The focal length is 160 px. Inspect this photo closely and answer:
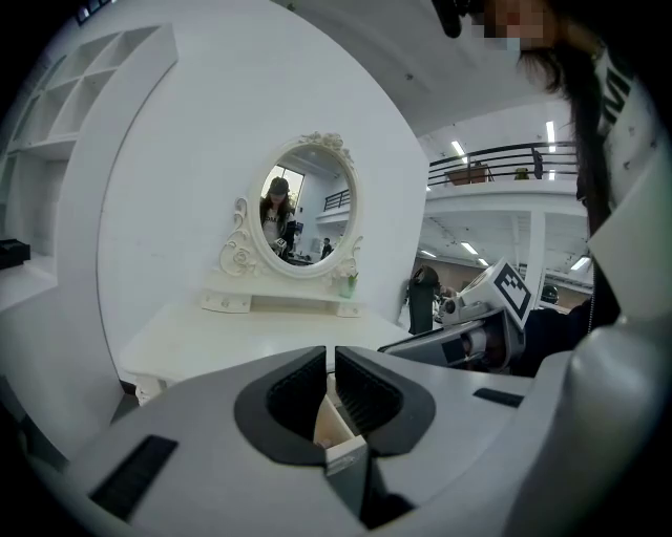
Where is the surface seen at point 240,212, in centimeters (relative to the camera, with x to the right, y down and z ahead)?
(-34.5, -21.1, 52.6)

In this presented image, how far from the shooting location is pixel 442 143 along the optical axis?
3.574 m

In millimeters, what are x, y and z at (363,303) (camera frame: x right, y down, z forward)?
(144, 167, 732)

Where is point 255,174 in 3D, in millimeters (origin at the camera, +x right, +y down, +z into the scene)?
(-299, -363, 523)

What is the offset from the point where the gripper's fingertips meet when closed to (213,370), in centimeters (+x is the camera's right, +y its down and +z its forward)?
(-25.2, 15.6, 13.4)

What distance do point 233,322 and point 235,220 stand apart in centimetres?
36.4

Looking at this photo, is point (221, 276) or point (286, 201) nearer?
point (221, 276)

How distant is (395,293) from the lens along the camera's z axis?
1060 millimetres

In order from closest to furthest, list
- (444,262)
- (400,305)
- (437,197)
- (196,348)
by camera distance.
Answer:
(196,348)
(400,305)
(437,197)
(444,262)

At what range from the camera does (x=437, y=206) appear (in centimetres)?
265.0

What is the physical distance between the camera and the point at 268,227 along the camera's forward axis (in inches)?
23.58

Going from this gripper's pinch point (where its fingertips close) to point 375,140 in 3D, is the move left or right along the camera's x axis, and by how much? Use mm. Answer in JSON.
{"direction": "right", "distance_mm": 234}

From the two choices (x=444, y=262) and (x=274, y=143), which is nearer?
(x=274, y=143)

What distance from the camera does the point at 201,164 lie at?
42.7 centimetres

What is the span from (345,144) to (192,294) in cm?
95.4

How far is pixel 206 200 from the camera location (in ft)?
1.535

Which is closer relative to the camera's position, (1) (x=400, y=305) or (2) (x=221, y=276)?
(2) (x=221, y=276)

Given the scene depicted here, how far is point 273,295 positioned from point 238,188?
16.75 inches

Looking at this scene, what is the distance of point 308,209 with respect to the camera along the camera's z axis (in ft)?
2.234

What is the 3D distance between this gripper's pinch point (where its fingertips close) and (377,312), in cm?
95.2

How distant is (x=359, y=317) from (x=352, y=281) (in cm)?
18.3

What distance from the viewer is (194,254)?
1.583ft

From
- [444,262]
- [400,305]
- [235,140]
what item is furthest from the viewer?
[444,262]

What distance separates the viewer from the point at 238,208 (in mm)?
522

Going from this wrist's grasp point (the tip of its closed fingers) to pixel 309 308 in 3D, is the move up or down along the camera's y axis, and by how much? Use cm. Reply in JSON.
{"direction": "down", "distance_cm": 12.5}

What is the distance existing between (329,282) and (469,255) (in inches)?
224.20

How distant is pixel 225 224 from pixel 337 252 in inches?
19.66
